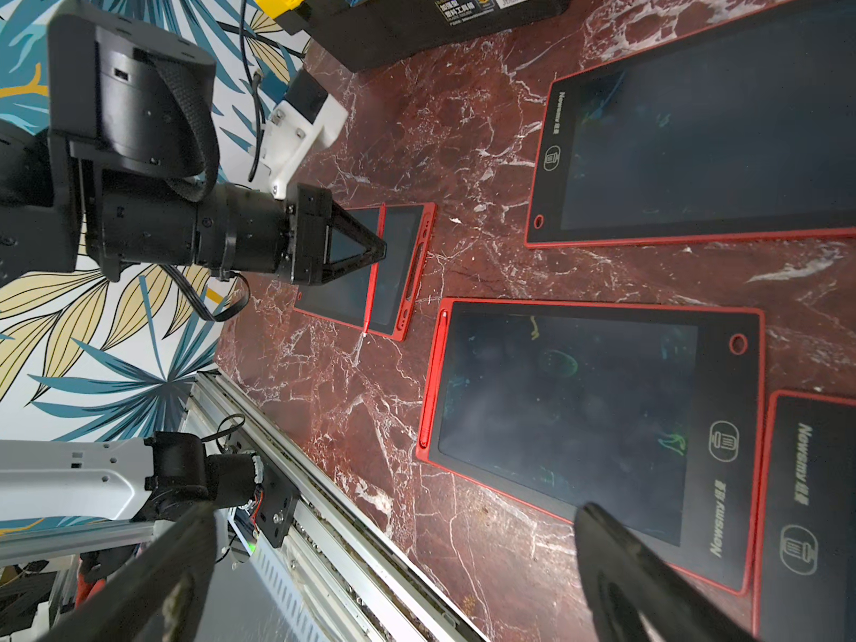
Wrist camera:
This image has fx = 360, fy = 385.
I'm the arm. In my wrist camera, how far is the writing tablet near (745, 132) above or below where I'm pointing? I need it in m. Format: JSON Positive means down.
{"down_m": -0.083}
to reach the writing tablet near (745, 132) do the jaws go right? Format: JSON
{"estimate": true}
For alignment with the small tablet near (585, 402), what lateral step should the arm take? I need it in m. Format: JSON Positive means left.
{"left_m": -0.134}
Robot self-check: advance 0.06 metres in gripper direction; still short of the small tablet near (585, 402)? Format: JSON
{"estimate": true}
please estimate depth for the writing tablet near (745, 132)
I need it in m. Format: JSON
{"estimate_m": 0.224}
